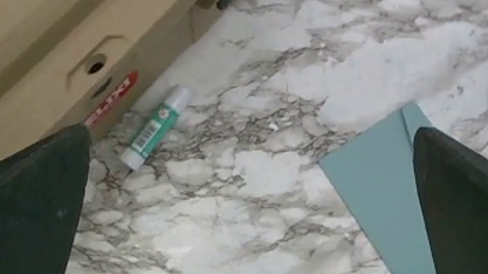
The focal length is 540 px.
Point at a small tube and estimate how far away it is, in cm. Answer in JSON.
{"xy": [166, 115], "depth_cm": 46.1}
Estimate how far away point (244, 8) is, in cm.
52.7
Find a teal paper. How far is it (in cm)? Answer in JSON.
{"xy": [370, 170], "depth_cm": 47.7}
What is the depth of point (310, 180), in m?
0.47
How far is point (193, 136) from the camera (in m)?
0.47
